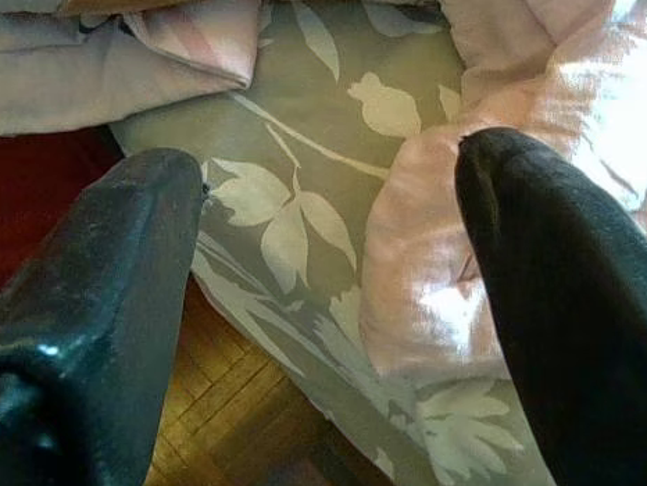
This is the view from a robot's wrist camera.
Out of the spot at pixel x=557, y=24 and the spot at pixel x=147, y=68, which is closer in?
spot at pixel x=557, y=24
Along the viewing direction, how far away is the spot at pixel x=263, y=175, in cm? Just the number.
27.0
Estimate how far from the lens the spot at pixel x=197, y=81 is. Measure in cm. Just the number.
26.1
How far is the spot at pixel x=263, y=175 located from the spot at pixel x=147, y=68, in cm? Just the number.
7.7
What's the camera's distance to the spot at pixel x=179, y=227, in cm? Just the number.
8.5
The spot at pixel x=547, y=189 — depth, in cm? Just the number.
7.4
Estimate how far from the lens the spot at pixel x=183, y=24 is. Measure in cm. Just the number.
24.8
